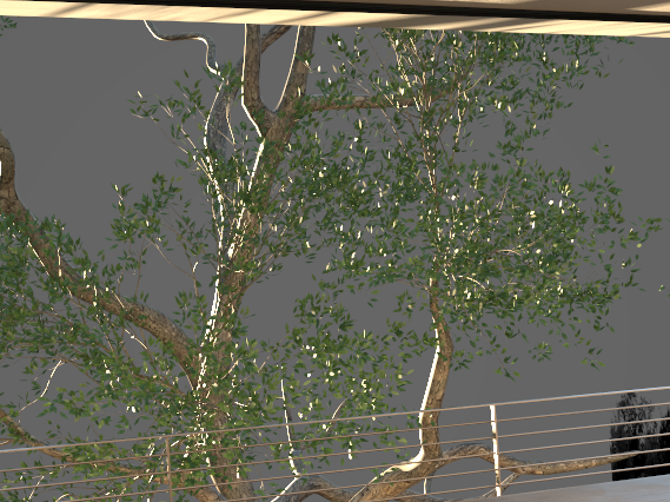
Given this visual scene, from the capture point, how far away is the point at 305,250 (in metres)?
9.16

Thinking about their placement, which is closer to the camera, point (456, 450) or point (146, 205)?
point (146, 205)

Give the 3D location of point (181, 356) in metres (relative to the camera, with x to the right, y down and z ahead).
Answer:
(-1.88, 1.31, 12.98)

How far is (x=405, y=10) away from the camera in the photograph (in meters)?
4.31

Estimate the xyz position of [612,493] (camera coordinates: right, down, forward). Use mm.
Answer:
(313, 272, 1140)

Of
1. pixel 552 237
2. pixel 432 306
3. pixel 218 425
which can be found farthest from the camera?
pixel 218 425

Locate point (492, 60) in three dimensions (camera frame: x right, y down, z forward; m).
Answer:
(1.34, -1.60, 8.80)

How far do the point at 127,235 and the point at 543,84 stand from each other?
3798mm

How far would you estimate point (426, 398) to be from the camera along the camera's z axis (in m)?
10.6

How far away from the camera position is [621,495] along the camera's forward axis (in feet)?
3.67

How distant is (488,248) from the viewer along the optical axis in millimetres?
8809

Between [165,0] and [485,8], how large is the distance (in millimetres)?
1291

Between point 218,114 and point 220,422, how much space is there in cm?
462

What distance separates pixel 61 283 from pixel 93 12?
12.6 feet

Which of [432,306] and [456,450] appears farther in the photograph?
[456,450]

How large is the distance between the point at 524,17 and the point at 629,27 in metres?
0.81

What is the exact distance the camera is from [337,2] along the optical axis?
417cm

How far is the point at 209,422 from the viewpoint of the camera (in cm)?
796

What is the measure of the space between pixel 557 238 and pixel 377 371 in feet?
6.47

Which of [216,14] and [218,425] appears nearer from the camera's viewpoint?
[216,14]

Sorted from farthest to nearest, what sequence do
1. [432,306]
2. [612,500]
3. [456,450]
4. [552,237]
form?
[456,450] → [432,306] → [552,237] → [612,500]

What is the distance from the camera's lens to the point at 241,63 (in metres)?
15.5

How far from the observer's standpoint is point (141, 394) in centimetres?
700
